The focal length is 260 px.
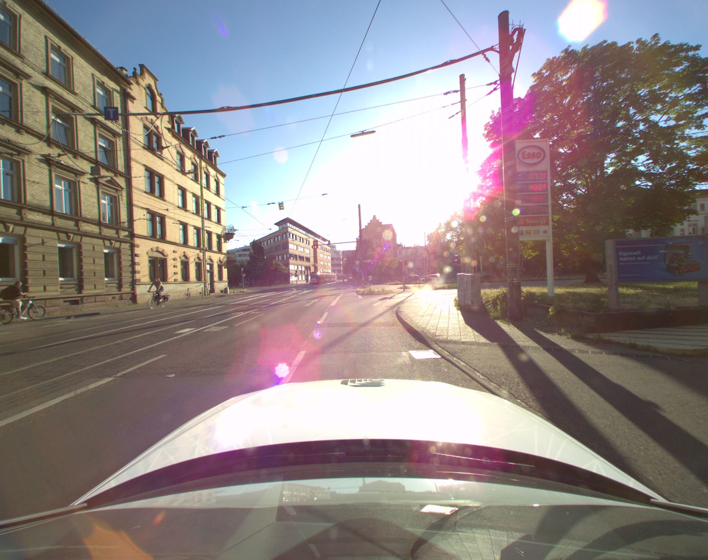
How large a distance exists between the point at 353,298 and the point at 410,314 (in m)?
10.3

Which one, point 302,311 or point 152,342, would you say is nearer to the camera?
point 152,342

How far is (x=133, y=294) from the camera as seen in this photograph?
18997mm

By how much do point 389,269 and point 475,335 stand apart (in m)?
54.8

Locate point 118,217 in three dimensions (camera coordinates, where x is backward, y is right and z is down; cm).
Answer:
(-1811, -1646, -408)

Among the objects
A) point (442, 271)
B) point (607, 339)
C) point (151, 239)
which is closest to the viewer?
point (607, 339)

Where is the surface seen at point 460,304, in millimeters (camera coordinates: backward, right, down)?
(-10660, 4100, 1027)

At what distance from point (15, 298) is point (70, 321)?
2.11 meters

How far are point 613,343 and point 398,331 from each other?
4451 mm

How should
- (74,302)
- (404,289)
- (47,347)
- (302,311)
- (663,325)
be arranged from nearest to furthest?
(663,325) < (47,347) < (302,311) < (74,302) < (404,289)

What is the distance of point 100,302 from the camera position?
54.2 ft

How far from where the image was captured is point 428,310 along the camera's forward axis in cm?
1062

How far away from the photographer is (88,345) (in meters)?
6.76

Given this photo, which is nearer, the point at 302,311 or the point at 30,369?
the point at 30,369

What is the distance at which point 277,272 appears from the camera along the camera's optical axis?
80.0 meters

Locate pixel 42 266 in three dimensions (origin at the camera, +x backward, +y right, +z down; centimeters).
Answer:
(-1340, -1601, -60)

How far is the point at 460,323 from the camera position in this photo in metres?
7.56

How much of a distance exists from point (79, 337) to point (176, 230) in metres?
19.2

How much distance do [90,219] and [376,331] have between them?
19500 mm

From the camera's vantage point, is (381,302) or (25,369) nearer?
(25,369)

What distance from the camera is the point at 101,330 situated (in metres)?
9.07

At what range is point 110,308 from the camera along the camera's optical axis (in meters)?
17.0

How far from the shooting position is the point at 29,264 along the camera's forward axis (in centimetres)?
1287
